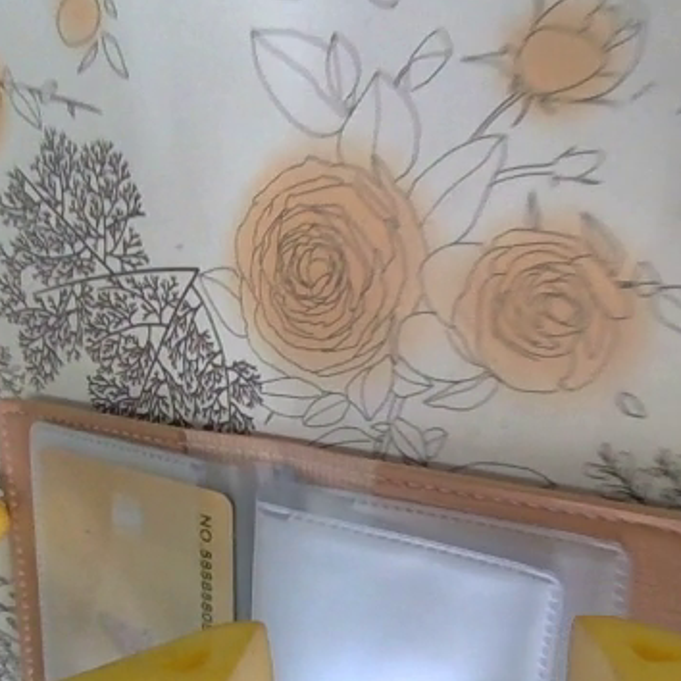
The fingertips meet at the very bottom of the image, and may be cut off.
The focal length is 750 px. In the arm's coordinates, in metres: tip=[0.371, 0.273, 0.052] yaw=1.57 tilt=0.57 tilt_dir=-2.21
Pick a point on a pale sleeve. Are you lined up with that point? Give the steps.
Pale sleeve: at (387, 608)
Spot straight below the gripper: (515, 560)
Error right in the picture ≈ -0.023 m
Error up in the picture ≈ -0.011 m
Picture right, in the arm's axes = (cos(yaw), sin(yaw)) = (cos(1.57), sin(1.57)) = (0.001, 1.000)
Picture up, in the arm's axes = (-sin(yaw), cos(yaw)) = (-1.000, 0.001)
Move = error right × picture right + error up × picture up = -0.023 × (0.001, 1.000) + (-0.011) × (-1.000, 0.001) = (0.011, -0.023) m
New position = tip + move = (0.371, 0.273) + (0.011, -0.023) = (0.382, 0.250) m
Distance to move = √(0.011² + (-0.023)²) = 0.025 m
Lined up (within 0.02 m)? 0.025 ≥ 0.02, so no
